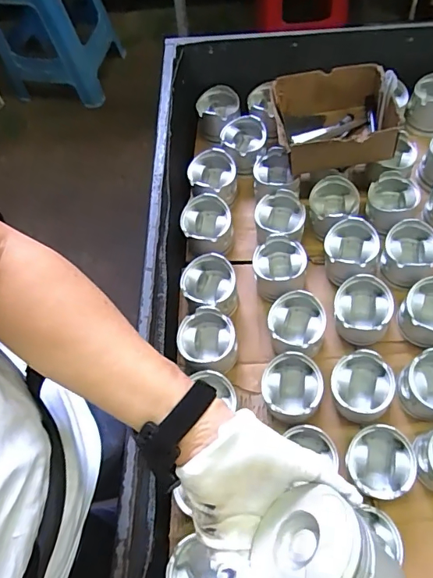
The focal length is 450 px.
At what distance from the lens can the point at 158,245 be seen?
696 mm

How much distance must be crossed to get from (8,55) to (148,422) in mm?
1799

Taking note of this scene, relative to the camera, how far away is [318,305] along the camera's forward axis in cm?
71.1

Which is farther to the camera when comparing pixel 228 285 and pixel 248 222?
pixel 248 222

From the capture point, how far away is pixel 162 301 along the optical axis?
2.178ft

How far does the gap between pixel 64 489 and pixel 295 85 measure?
0.737 m

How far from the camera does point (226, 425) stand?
0.355 m

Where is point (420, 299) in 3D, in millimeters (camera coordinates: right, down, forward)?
(330, 17, 691)

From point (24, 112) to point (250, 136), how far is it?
51.12 inches

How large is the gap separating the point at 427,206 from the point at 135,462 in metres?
0.659

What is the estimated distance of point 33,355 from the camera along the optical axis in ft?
1.146

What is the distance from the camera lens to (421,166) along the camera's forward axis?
2.804 feet

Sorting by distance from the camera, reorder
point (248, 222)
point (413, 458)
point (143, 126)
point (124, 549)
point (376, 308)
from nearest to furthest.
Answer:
point (124, 549) < point (413, 458) < point (376, 308) < point (248, 222) < point (143, 126)

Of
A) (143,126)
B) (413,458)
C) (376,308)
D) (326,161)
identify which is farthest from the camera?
(143,126)

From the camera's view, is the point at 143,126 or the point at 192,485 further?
the point at 143,126

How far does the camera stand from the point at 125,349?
351 mm

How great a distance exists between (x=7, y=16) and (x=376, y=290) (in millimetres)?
1823

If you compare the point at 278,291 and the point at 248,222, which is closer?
the point at 278,291

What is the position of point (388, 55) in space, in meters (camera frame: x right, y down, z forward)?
(0.358, -0.485, 0.882)

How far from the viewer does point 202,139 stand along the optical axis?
3.205ft

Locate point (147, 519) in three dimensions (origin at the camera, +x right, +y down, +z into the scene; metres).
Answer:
(-0.078, 0.270, 0.544)

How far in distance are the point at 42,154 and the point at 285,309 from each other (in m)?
1.505

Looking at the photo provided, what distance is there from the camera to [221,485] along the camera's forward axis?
35.0 cm
